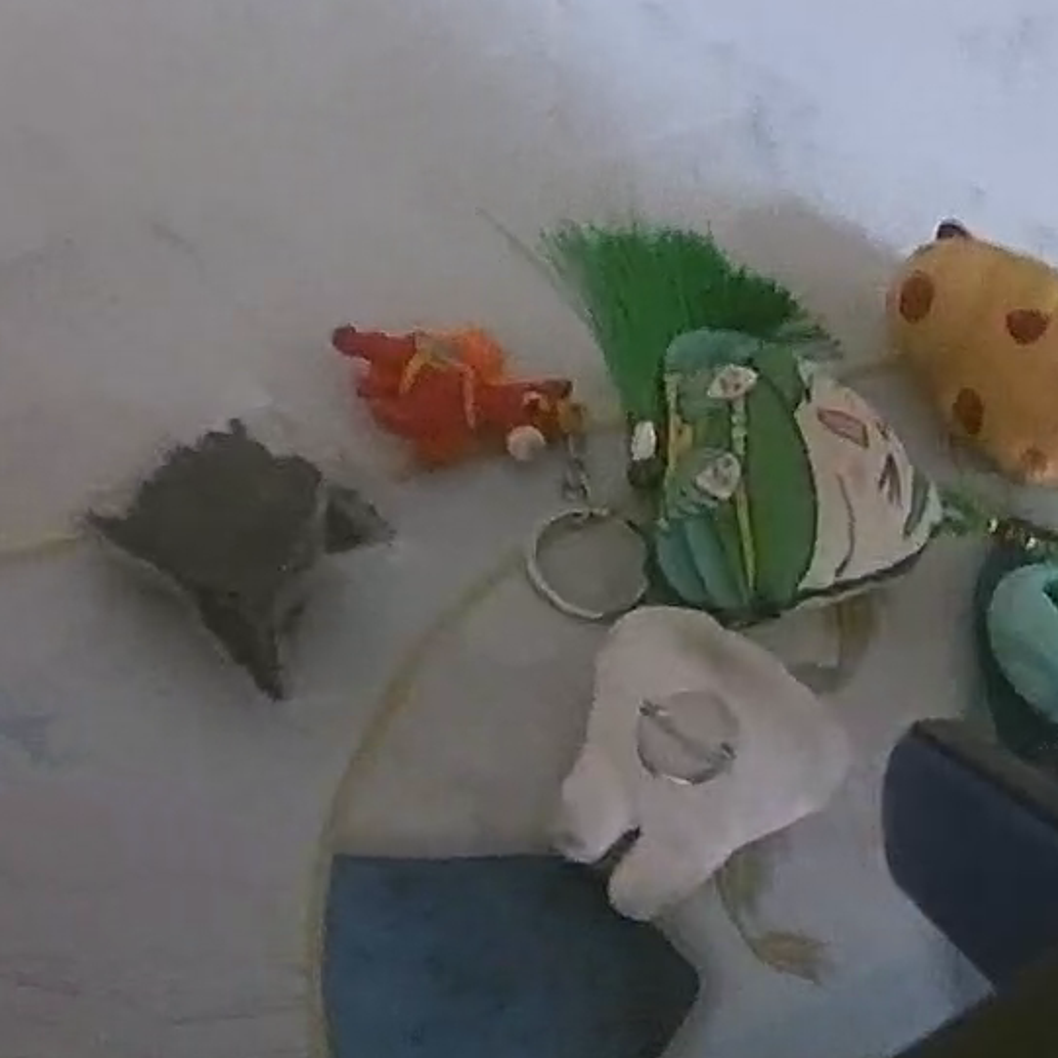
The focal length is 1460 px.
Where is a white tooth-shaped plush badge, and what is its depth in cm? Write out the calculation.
Location: (706, 748)
Edges: (576, 859), (775, 660)
Size in the image = sqrt((775 - 576)^2 + (859 - 660)^2) = 281 px
Real size: about 5.3 cm
Depth = focal length * real size / size in the image = 1460 * 5.3 / 281 = 27.5 cm
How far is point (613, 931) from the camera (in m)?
0.26
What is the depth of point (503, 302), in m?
0.37
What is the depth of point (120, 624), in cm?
28.8
